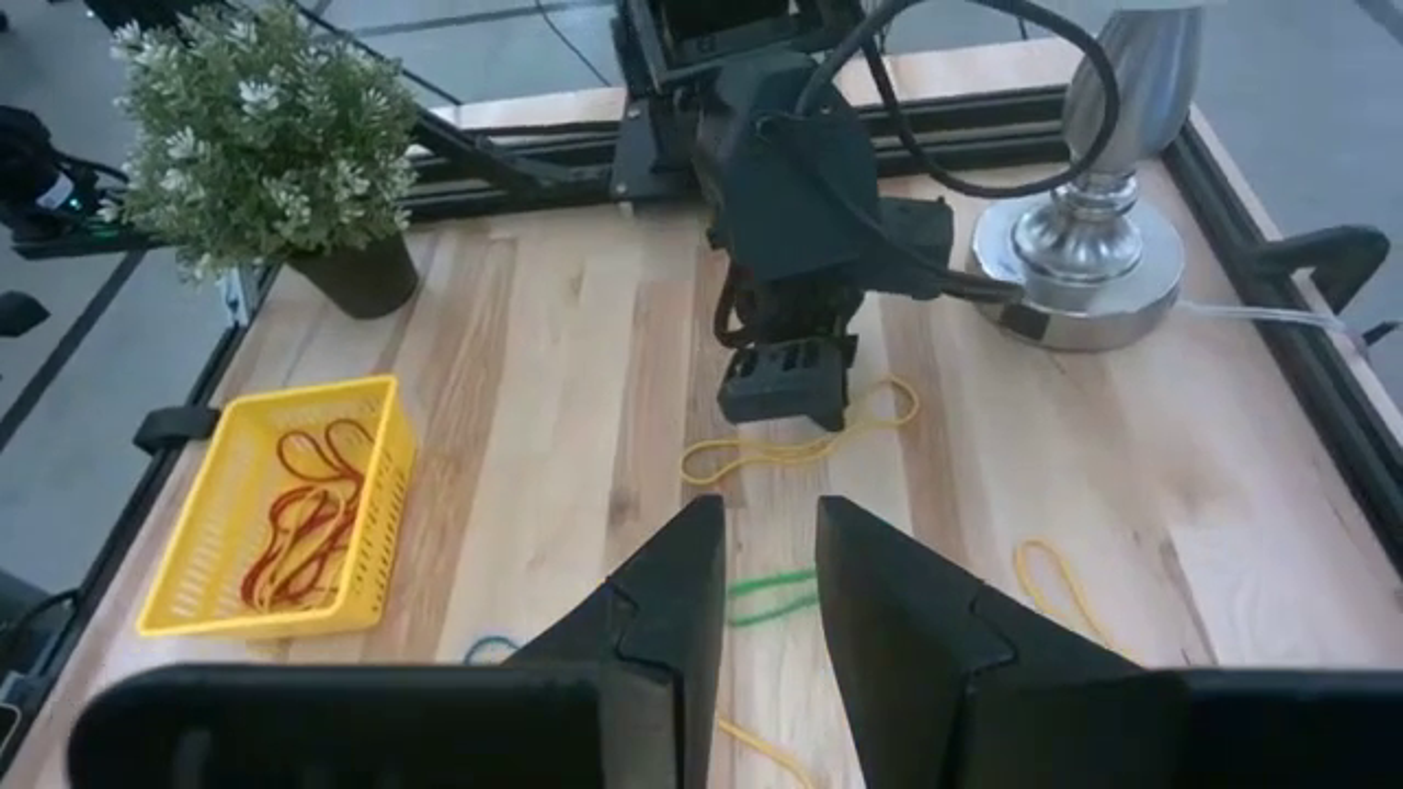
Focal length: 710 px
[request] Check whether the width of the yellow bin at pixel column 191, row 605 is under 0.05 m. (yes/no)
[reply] No.
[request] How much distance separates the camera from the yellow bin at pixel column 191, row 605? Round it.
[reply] About 38 cm.
